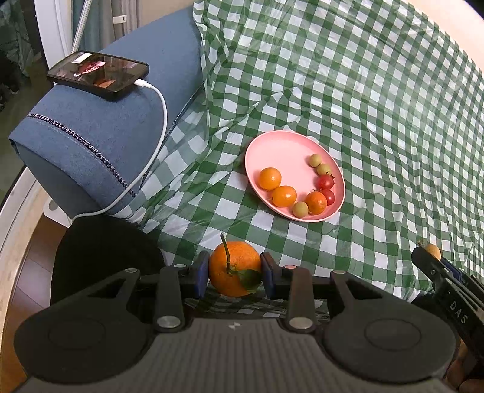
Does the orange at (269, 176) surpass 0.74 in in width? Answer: yes
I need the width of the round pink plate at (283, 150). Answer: The real width of the round pink plate at (283, 150) is roughly 7.6 in.
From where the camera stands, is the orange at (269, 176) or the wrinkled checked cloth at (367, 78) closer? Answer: Between the orange at (269, 176) and the wrinkled checked cloth at (367, 78), the one that comes first in depth is the orange.
